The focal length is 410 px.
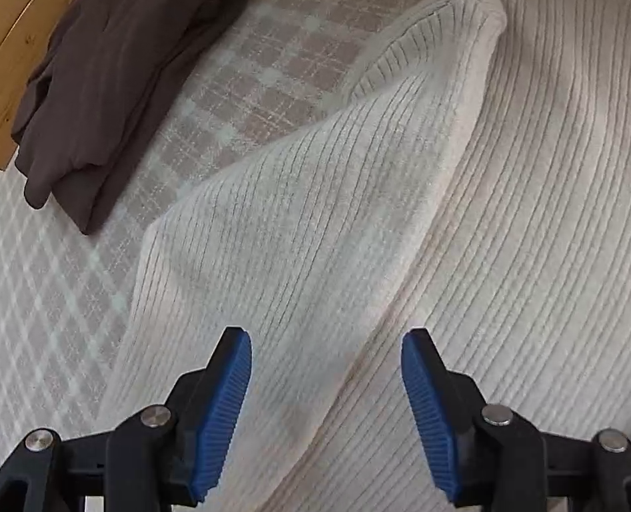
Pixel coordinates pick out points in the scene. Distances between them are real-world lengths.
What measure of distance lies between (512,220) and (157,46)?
0.224m

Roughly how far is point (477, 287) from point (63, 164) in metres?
0.248

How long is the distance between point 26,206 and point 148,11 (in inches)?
9.68

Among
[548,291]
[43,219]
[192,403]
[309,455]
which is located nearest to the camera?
[192,403]

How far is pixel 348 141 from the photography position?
0.503 ft

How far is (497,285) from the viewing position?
0.135 metres

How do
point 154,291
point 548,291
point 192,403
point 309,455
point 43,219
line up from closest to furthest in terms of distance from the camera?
point 192,403
point 548,291
point 309,455
point 154,291
point 43,219

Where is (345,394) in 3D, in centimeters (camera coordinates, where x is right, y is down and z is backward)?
(1.1, 5.3, -14.9)

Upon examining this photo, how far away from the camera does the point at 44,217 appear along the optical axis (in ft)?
1.005

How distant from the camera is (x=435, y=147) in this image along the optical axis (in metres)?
0.139

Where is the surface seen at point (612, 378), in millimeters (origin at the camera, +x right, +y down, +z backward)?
(100, 43, -108)

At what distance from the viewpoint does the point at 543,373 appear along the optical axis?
0.121 meters

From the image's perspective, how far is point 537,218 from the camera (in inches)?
5.22

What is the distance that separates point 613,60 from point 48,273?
38.9 centimetres

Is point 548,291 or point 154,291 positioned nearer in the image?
point 548,291

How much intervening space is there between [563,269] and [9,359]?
417 mm

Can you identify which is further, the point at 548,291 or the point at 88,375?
the point at 88,375

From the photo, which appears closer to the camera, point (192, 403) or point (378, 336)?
point (192, 403)

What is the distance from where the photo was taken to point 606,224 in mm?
119

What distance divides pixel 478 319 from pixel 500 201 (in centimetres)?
4.4

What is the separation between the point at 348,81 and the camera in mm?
184

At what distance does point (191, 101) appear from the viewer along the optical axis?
9.34 inches

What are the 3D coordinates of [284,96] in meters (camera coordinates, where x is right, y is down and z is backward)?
(-0.016, -0.082, -0.201)
